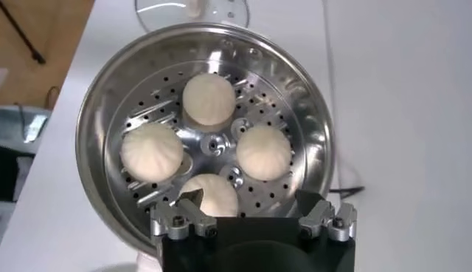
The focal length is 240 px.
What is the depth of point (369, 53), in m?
0.669
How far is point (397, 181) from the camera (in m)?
0.543
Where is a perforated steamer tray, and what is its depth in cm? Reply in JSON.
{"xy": [133, 97], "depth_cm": 34.9}
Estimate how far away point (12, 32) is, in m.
1.287
